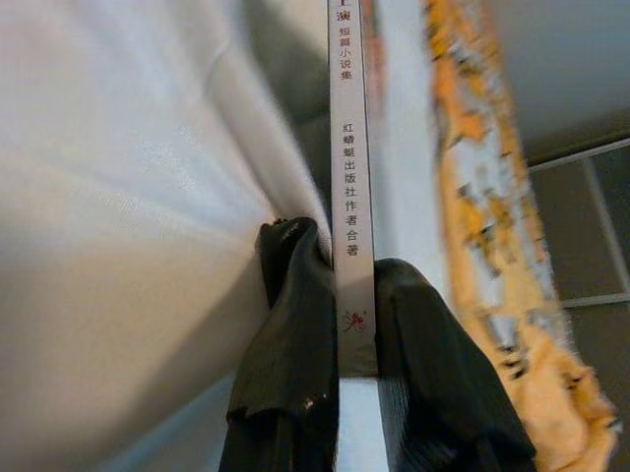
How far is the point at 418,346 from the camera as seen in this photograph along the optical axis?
65 millimetres

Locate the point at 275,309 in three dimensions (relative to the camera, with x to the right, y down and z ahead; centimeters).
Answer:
(-0.8, 1.3, 7.1)

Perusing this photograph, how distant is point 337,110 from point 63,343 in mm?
69

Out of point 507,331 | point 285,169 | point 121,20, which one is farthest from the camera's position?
point 507,331

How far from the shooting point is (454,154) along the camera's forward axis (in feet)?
1.346

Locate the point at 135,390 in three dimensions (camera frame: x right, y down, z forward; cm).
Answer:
(-3.4, 2.8, 7.4)

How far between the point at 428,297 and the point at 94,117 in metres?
0.076

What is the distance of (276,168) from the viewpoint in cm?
11.5

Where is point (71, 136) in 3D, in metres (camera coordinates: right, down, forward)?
(-0.048, -0.020, 0.078)

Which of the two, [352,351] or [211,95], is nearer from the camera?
[352,351]

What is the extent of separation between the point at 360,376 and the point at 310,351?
0.067ft

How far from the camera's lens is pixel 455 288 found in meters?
0.342

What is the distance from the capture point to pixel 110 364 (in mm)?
72

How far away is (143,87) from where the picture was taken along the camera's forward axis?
0.307 feet

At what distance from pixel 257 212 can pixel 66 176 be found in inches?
1.84

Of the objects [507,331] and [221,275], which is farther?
[507,331]

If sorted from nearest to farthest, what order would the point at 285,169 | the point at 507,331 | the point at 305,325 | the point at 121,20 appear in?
the point at 305,325
the point at 121,20
the point at 285,169
the point at 507,331

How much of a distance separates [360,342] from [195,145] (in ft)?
0.205

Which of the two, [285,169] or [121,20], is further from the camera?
[285,169]

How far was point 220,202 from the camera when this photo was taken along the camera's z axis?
10.2cm

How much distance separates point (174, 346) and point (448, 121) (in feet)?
1.321

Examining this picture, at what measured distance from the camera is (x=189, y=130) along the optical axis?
0.328ft

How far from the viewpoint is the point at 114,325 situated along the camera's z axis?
7.5cm
